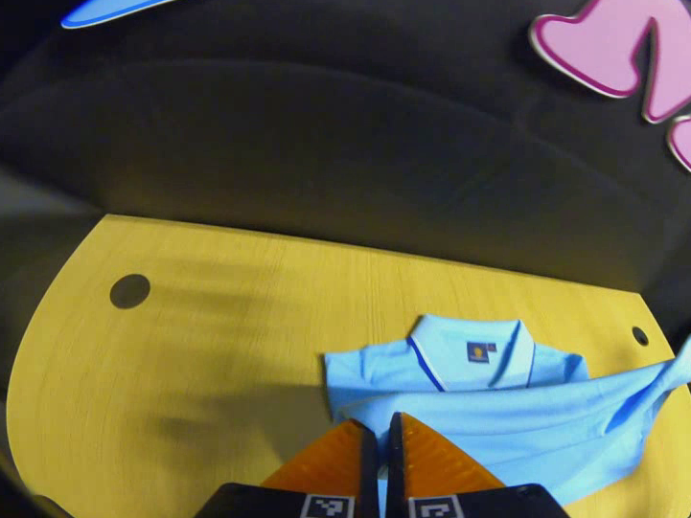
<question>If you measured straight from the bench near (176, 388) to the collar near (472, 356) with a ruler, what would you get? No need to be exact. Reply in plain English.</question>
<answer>Roughly 13 inches.</answer>
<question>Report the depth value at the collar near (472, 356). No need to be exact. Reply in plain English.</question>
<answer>Its depth is about 12 inches.</answer>
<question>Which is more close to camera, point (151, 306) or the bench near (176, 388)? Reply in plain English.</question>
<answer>The bench near (176, 388) is nearer.</answer>
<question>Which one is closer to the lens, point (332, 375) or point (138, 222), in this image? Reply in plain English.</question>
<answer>Point (332, 375) sits closer.</answer>
